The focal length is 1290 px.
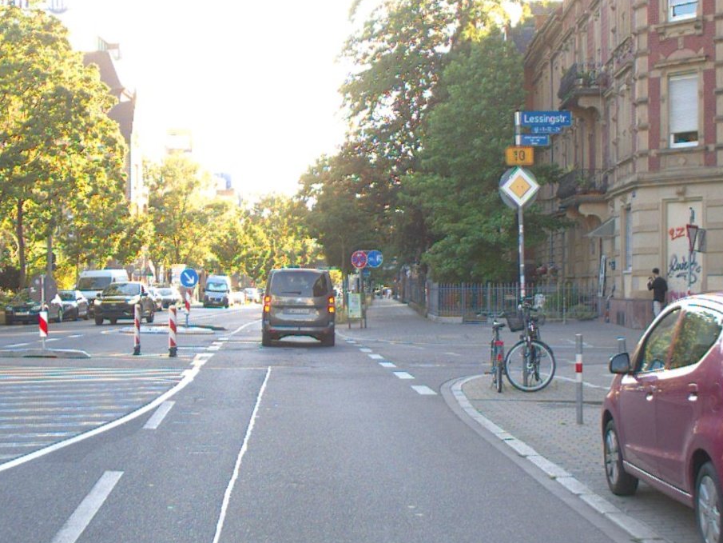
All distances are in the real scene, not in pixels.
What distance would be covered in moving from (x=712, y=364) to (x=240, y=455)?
5030mm

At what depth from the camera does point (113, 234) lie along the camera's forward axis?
7221 centimetres

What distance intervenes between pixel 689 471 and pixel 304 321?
24060 mm

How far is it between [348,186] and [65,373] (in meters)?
48.5

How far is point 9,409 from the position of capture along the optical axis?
14.9 metres

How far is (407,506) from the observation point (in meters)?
8.93

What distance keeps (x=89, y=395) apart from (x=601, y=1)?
3415 cm

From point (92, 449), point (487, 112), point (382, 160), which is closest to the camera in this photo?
point (92, 449)

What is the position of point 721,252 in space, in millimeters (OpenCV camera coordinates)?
(10365, -530, 37665)

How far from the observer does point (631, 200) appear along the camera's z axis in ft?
134

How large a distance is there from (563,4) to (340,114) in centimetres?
1534

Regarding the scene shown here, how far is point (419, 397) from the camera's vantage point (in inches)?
688

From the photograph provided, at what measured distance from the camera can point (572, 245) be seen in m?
53.7

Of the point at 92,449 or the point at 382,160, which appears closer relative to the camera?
the point at 92,449

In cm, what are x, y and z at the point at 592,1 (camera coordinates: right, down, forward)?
(845, -940, 4770)

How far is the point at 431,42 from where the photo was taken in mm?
56082

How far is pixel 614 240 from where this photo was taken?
1779 inches

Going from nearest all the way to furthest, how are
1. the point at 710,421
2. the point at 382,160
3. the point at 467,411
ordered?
the point at 710,421 → the point at 467,411 → the point at 382,160

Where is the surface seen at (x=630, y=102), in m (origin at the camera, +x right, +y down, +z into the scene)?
(8.50, -5.07, 41.20)

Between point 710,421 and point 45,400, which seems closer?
point 710,421

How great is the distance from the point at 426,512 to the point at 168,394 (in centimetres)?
895

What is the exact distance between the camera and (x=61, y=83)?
163 feet

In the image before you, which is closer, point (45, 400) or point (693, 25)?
point (45, 400)
